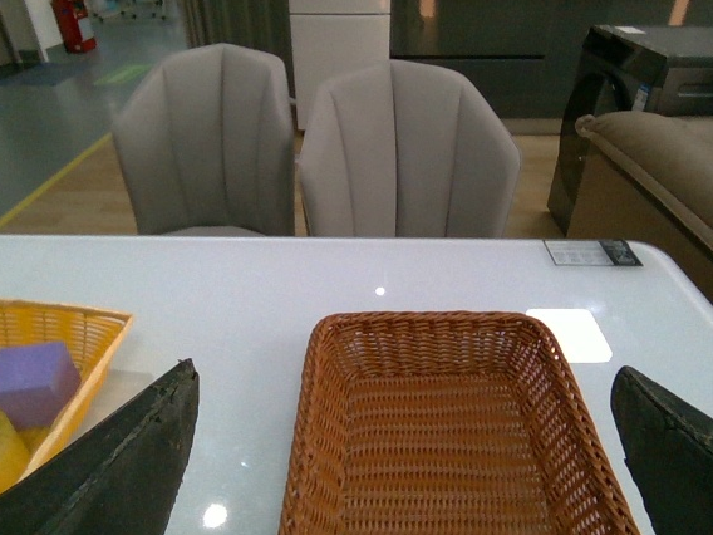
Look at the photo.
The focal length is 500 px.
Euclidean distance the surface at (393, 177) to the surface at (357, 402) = 0.72 m
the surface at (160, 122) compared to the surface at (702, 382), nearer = The surface at (702, 382)
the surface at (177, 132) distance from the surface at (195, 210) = 0.23 m
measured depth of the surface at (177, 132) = 1.33 m
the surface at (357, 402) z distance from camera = 0.52 m
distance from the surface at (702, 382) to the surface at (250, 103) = 1.09 m
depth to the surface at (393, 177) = 1.15 m
